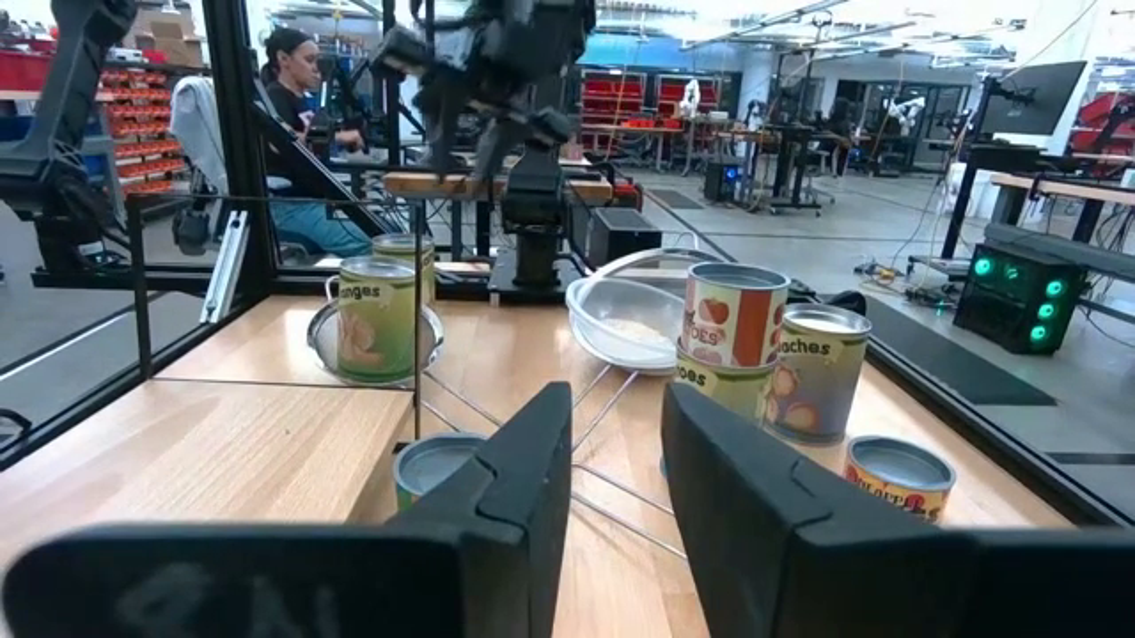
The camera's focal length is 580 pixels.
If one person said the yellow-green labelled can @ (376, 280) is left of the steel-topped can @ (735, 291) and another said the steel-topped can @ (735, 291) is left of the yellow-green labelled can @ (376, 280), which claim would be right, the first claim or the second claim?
The first claim
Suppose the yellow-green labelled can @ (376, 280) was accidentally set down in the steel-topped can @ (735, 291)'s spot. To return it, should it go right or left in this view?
Left
